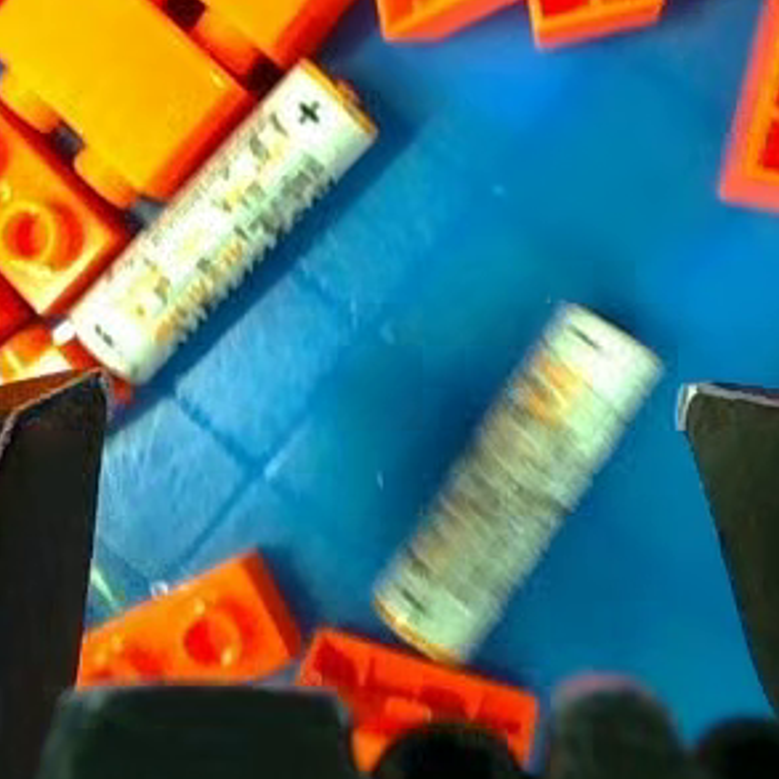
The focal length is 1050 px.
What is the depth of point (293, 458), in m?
0.14
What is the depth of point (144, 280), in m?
0.14
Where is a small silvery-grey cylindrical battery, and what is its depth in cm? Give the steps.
Pixel: (514, 482)
Edges: (409, 641), (619, 327)
Size in the image = √((619 − 409)² + (641 − 327)²) = 378 px
Actual size ≈ 4.8 cm
Distance = focal length × actual size ÷ size in the image = 1050 × 4.8 ÷ 378 = 13.3 cm
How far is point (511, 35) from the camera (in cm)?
13.5
